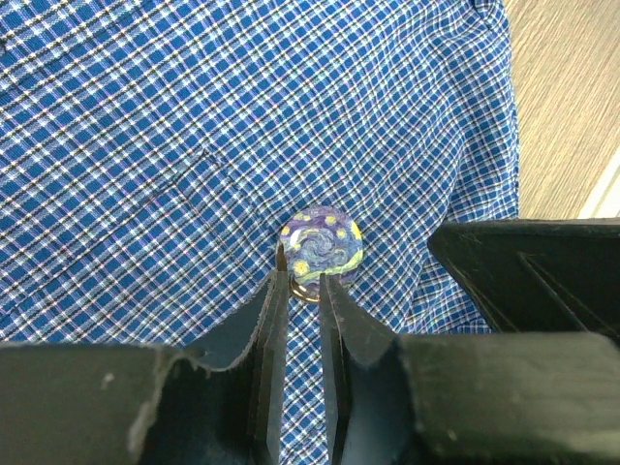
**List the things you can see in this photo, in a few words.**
Checked fabric, round swirl-patterned item, black gripper, pale wooden surface

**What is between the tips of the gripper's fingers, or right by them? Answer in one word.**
Brooch

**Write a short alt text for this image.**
Robot gripper over blue checked cloth

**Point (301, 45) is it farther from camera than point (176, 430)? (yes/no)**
Yes

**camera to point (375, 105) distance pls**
171 millimeters

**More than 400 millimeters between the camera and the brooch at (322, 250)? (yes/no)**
No

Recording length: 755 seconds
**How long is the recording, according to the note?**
The recording is 755 seconds long.

